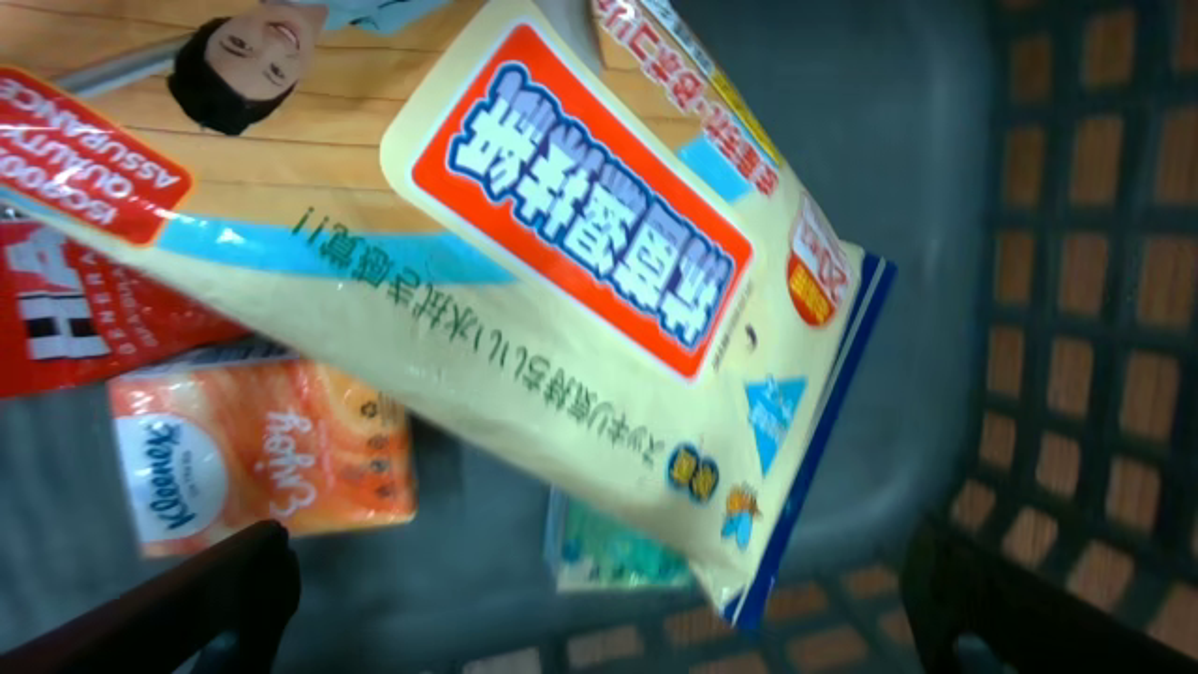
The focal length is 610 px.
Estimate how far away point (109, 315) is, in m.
0.153
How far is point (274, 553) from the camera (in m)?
0.091
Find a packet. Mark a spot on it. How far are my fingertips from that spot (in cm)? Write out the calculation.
Where the fingertips would meet: pixel (594, 553), depth ≈ 9.5 cm
Packet: pixel (259, 439), depth ≈ 16.9 cm
Forward = object depth - fingertip depth = 16.9 - 9.5 = 7.4 cm
Right of the fingertips ≈ -9.5 cm
Down from the fingertips ≈ -0.5 cm
Total distance = √(forward² + right² + down²) = √(7.4² + (-9.5)² + (-0.5)²) = 12.1 cm
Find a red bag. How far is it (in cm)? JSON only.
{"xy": [94, 321], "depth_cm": 15.3}
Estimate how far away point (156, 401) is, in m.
0.163
